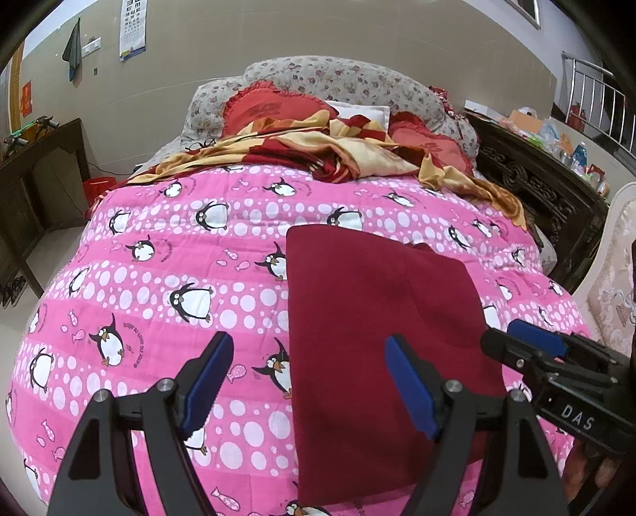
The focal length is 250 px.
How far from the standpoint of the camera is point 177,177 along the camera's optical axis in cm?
37.1

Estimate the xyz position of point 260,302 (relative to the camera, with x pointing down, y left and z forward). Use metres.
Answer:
(0.034, 0.051, 0.261)

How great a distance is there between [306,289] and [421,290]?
110 millimetres

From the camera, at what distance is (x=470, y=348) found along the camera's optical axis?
16.8cm

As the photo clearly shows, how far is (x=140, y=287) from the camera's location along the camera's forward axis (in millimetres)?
238

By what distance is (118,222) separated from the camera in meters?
0.318

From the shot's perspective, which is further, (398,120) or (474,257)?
(398,120)

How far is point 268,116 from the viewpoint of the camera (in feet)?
2.125

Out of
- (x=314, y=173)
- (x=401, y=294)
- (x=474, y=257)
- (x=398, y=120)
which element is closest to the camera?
(x=401, y=294)

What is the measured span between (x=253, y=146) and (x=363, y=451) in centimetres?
49.5

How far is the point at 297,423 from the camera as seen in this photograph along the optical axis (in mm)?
148

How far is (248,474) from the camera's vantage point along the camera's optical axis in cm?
13.9

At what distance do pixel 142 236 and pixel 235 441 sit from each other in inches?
11.59

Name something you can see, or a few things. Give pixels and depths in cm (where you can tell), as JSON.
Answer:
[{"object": "pink penguin quilt", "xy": [159, 286], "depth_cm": 24.8}, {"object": "dark red garment", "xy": [382, 337]}]

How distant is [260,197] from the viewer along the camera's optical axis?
1.114 feet

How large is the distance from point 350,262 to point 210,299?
0.155 metres

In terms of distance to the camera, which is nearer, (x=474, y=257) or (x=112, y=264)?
(x=112, y=264)

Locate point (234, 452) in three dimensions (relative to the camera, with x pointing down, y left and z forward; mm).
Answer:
(147, 59, 151)
